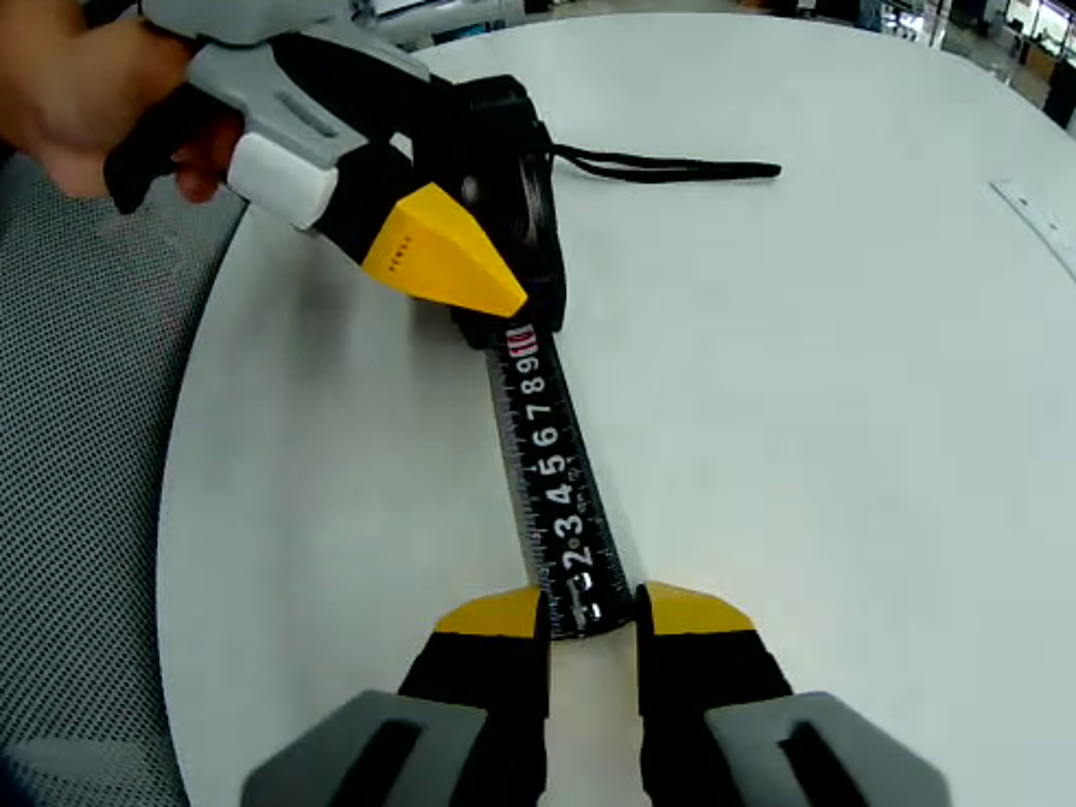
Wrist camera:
**Question:** With the gripper opened to 0.012 m, will the tape measure at column 563, row 528 fit between the fingers?
**Answer:** No

**Question:** From this vantage point, how far off is the tape measure at column 563, row 528, in m?
**Answer:** ~0.121 m

